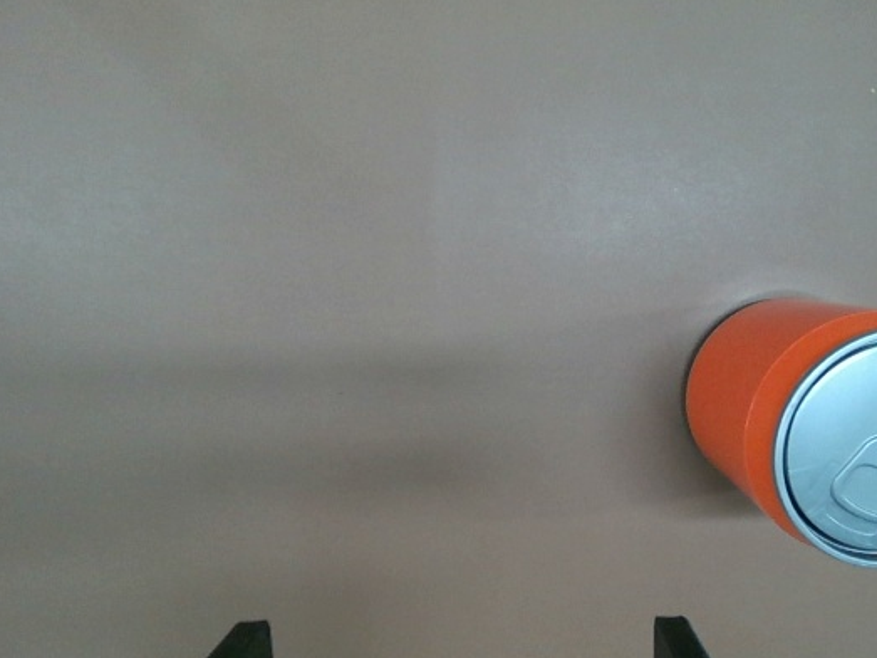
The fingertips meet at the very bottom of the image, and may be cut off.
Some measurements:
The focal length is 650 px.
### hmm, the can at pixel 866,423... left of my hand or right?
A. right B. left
A

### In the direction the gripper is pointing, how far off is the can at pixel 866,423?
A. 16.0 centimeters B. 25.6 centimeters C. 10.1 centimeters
B

